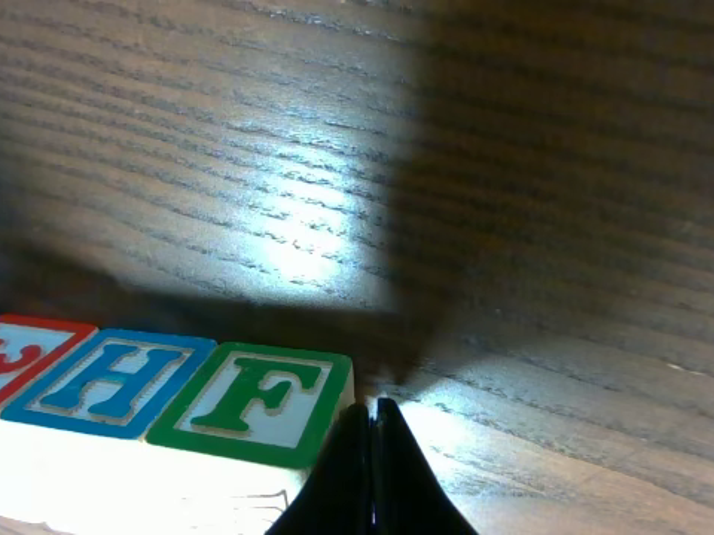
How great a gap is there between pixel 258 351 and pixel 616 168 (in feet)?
0.24

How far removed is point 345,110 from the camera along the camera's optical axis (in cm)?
7.7

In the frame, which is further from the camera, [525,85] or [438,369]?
[438,369]

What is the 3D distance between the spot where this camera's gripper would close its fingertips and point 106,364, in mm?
55

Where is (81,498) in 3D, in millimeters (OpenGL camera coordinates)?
(-56, -47, -98)

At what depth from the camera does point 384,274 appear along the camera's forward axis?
0.09 metres

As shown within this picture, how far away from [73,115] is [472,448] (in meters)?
0.10

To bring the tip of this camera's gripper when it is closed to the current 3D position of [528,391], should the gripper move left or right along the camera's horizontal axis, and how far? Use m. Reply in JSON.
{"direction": "right", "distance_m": 0.033}

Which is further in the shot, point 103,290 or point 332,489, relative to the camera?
point 103,290

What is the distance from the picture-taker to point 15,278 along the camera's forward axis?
0.11m

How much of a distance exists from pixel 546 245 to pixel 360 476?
47mm

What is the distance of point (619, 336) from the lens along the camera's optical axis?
8.3 cm

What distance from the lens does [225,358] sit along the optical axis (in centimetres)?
10.0

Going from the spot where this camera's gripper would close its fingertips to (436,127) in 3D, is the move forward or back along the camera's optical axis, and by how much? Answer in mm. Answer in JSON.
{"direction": "back", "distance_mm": 20}

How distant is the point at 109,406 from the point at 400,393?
0.06 metres

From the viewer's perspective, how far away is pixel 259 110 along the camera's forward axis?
80 mm

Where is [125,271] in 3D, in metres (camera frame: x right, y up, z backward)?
(-0.049, -0.001, -0.102)

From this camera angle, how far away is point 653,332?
0.08 metres

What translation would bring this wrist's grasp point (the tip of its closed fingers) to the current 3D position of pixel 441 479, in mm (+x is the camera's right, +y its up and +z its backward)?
(19, -13, -13)

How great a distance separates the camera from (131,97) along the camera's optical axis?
0.277 ft

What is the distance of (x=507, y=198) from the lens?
0.08 m

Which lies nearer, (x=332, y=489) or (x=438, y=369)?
(x=332, y=489)

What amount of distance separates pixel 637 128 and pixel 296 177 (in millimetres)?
53

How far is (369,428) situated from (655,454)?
0.184 feet

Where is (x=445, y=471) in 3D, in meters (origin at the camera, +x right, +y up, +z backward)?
(0.020, -0.046, -0.107)
